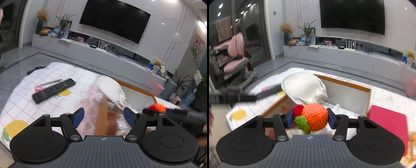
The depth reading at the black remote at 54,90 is 1.2 feet.
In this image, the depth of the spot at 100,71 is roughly 5.4 feet.
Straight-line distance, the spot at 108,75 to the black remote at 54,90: 4.4 feet.
